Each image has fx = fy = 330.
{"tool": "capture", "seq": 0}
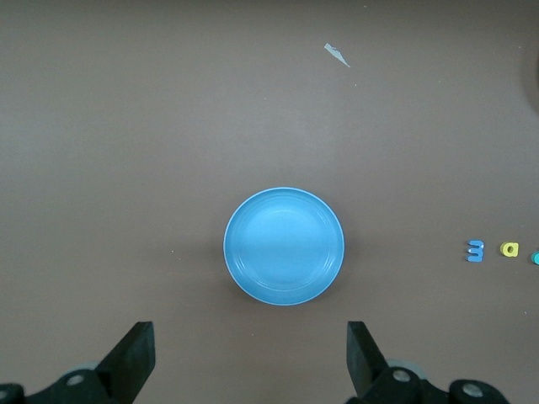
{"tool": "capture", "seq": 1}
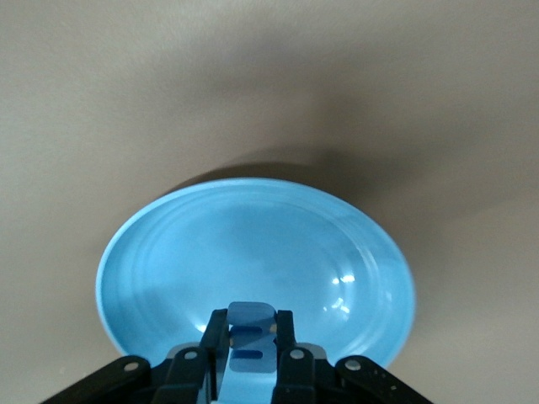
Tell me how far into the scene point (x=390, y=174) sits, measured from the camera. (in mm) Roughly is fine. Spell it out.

one hundred eighty-five millimetres

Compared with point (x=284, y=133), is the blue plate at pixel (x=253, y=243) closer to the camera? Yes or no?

no

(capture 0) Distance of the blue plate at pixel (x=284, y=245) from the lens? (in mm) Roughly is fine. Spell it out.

five hundred fifty-two millimetres

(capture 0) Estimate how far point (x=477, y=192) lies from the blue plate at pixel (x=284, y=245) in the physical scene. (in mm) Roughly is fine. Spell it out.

three hundred thirty-five millimetres

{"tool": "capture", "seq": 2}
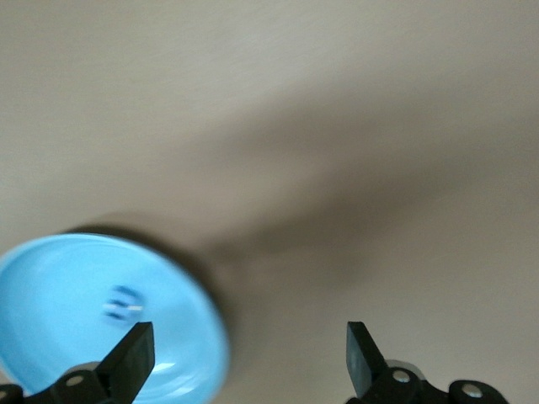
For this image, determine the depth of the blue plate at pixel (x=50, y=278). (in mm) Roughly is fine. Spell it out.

two hundred sixty-eight millimetres

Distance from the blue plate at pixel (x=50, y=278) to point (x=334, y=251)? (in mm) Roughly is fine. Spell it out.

two hundred thirty-three millimetres

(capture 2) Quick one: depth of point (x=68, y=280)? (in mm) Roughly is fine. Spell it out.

two hundred sixty-eight millimetres

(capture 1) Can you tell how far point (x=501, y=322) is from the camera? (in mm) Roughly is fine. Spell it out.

two hundred thirty-seven millimetres

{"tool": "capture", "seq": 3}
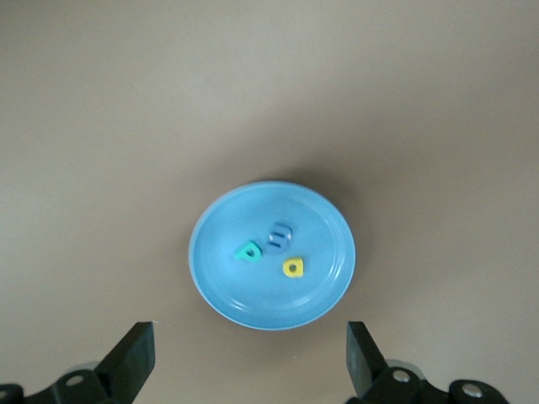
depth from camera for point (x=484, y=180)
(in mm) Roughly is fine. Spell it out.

three hundred eighty-four millimetres

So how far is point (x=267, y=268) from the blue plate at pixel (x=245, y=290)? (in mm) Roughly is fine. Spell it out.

forty-three millimetres

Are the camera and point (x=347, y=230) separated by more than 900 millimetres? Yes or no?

no

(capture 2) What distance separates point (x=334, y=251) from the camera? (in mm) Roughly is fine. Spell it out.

two hundred fifty-one millimetres

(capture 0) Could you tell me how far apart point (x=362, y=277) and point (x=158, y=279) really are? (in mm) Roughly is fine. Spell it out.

three hundred fifty-three millimetres

